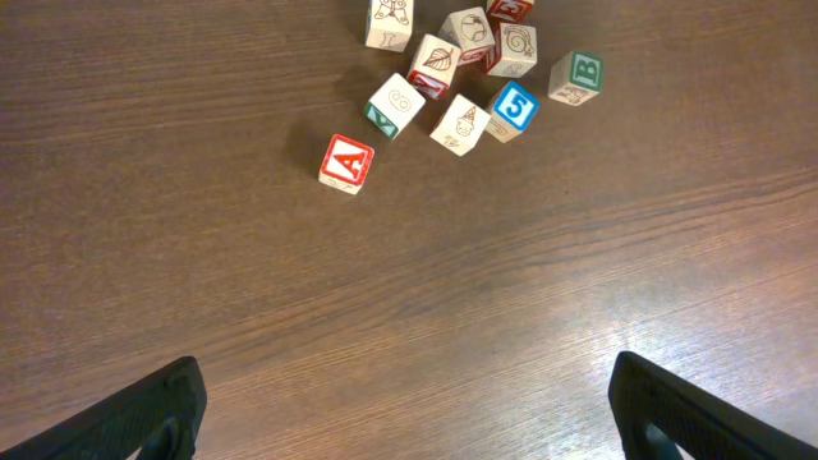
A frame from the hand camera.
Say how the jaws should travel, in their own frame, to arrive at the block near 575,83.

13.2 cm to the right, 3.3 cm up and 27.7 cm forward

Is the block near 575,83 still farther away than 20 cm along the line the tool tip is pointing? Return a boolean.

True

